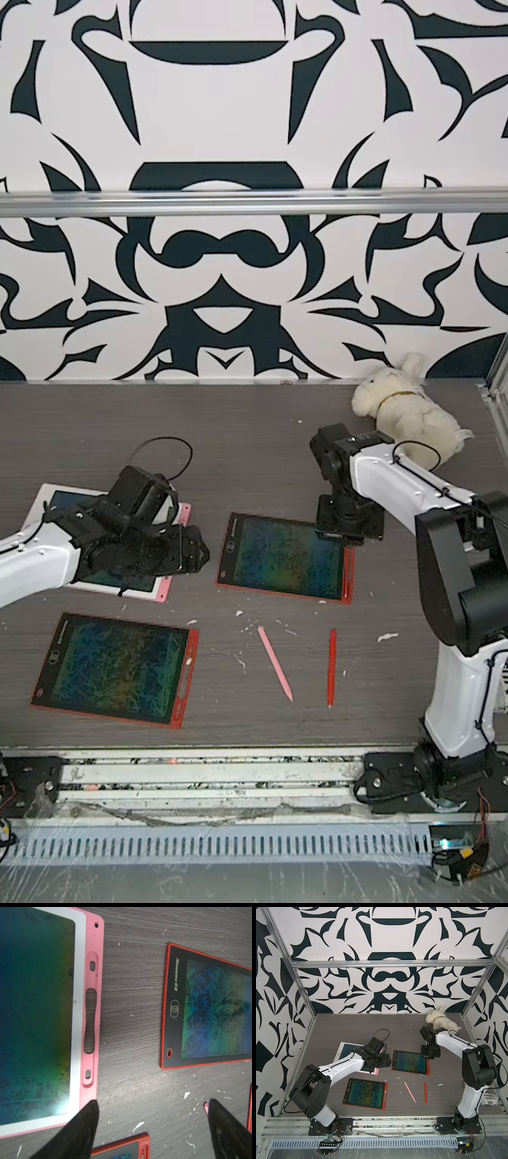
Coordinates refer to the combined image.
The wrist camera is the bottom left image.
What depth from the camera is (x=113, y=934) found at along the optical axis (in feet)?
0.47

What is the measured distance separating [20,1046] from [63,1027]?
3.5 cm

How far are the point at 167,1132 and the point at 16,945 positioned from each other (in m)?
0.24

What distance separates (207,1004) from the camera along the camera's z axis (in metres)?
0.18

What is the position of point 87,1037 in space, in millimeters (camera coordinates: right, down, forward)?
(-37, 4, 147)

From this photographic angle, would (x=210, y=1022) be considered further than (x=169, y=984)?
Yes

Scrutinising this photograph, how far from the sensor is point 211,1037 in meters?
0.19

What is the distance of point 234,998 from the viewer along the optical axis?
0.632 ft

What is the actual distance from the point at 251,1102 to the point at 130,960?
306 mm

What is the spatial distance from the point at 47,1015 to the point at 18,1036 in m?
0.03

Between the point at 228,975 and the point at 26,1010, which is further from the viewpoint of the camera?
the point at 228,975

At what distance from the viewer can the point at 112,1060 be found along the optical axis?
0.16 meters

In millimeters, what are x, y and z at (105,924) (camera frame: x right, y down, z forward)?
(-19, -100, 141)

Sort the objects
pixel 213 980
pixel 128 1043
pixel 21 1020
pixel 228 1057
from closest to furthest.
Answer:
pixel 21 1020
pixel 128 1043
pixel 213 980
pixel 228 1057

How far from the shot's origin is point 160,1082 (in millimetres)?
174

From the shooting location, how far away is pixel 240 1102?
8.77 inches

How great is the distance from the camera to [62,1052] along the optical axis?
0.461 feet

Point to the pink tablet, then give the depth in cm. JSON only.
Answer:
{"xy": [78, 1015], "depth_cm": 14.0}
